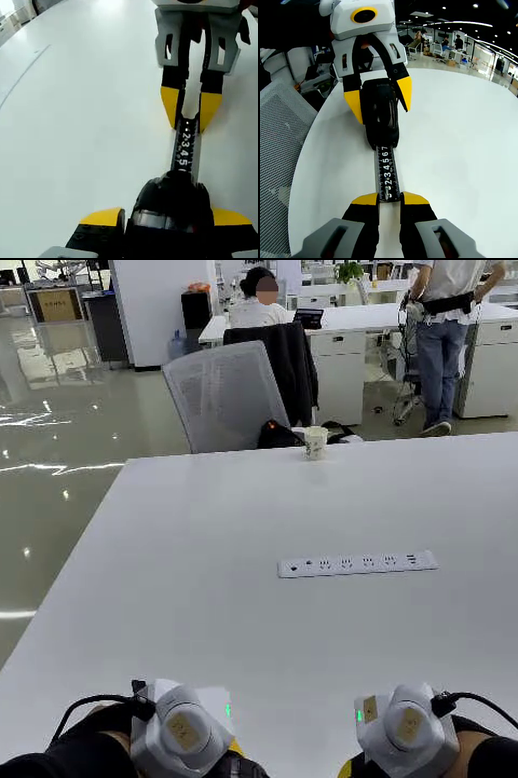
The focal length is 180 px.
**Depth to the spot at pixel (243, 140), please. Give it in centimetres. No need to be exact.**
17 cm

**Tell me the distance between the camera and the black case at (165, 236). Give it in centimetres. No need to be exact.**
7 cm

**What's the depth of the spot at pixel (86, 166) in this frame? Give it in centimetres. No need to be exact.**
20 cm

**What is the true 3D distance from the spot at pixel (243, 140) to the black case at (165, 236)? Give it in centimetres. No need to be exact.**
15 cm

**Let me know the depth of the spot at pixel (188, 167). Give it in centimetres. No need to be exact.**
16 cm

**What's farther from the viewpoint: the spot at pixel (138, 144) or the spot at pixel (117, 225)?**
the spot at pixel (138, 144)

